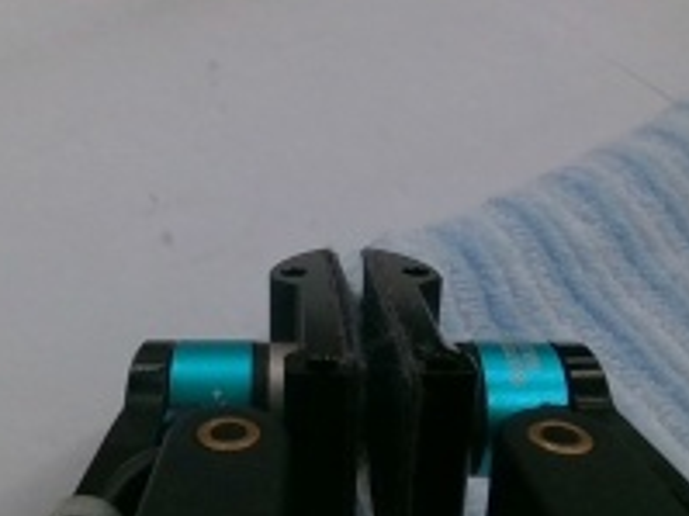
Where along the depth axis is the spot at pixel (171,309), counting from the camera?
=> approximately 5.8 inches
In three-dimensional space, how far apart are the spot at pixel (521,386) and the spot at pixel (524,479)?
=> approximately 0.6 inches
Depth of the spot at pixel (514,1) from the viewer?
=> approximately 9.8 inches
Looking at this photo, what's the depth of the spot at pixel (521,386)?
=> approximately 3.2 inches
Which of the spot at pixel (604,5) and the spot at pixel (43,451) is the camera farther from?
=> the spot at pixel (604,5)
